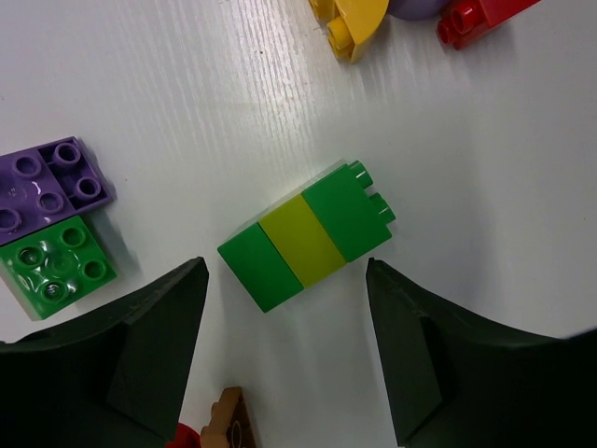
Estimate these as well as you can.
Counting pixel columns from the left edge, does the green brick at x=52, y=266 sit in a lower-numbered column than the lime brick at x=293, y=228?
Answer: yes
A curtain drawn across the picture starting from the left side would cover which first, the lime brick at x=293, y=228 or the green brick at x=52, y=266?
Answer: the green brick
